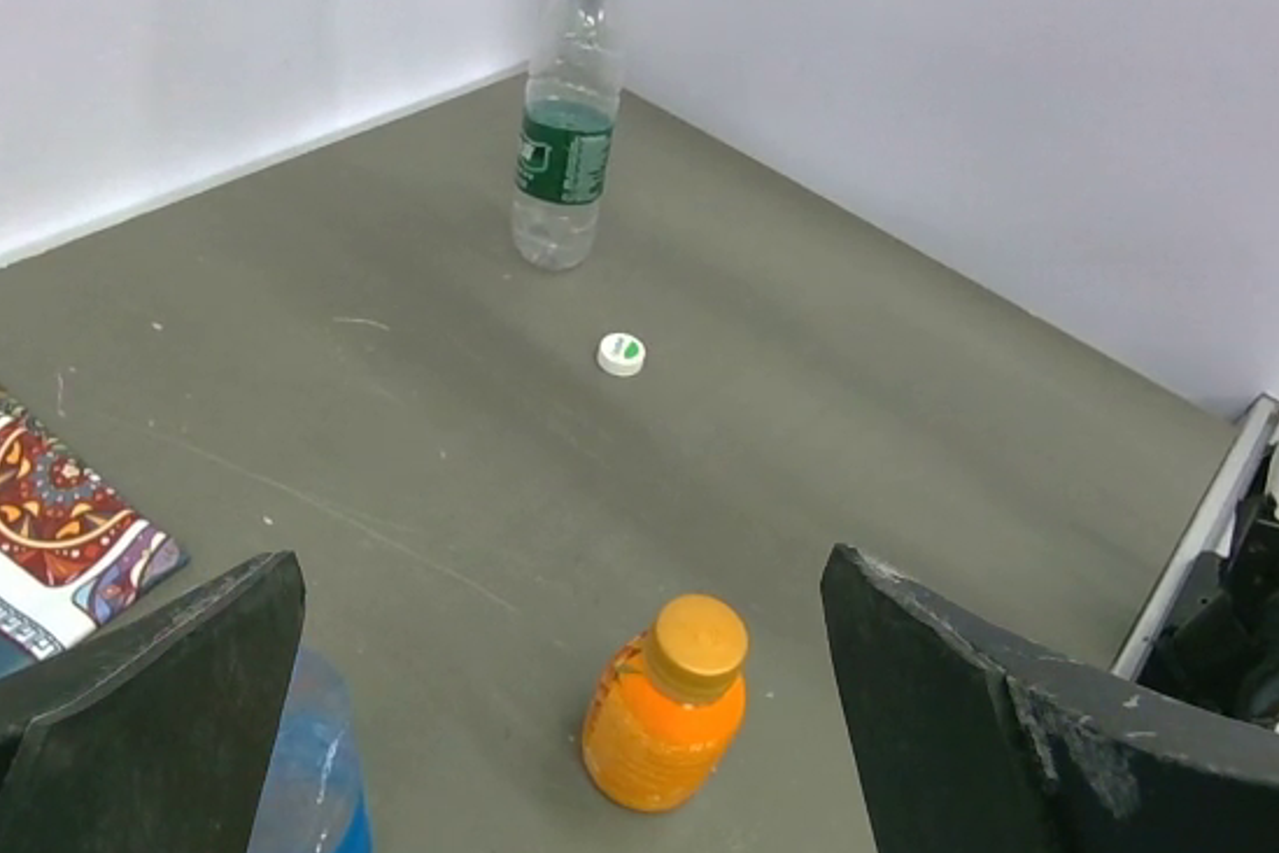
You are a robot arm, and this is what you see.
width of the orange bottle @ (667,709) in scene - 61 millimeters
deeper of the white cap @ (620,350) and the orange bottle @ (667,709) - the white cap
